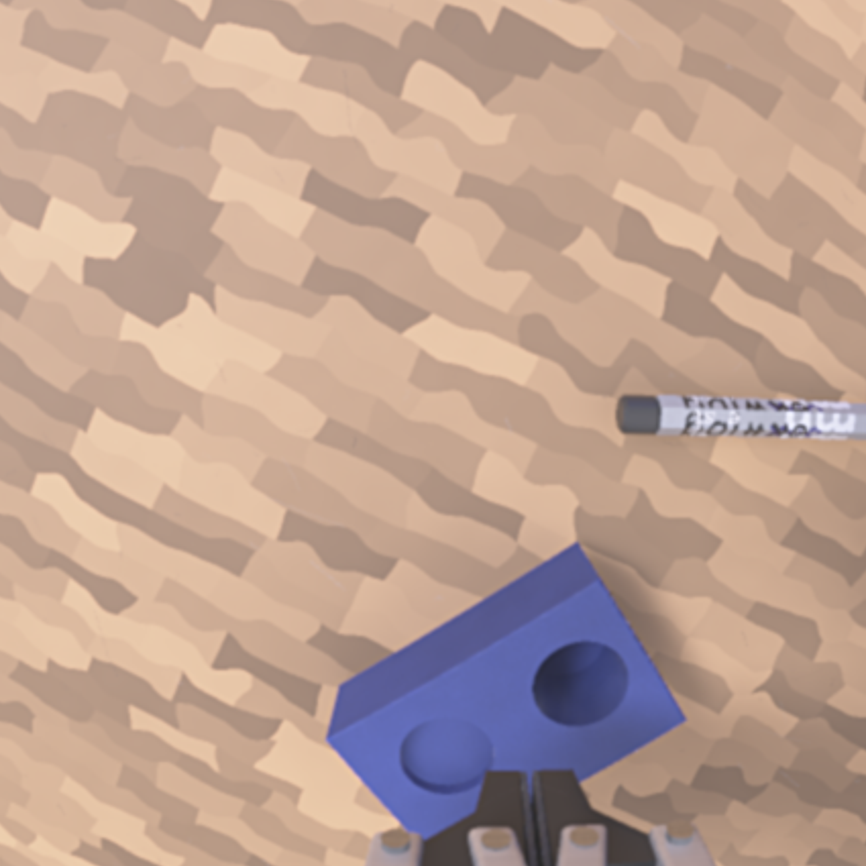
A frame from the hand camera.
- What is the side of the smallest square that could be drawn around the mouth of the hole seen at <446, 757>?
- Roughly 0.023 metres.
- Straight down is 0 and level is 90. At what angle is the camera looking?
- Roughly 9 degrees.
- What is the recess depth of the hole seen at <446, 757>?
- Roughly 0.004 metres.
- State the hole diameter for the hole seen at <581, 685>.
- Roughly 0.023 metres.
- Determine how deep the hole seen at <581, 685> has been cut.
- Roughly 0.026 metres.
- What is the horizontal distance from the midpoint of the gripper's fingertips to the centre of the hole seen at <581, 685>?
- Roughly 0.017 metres.
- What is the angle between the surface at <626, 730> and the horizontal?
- Roughly 0 degrees.
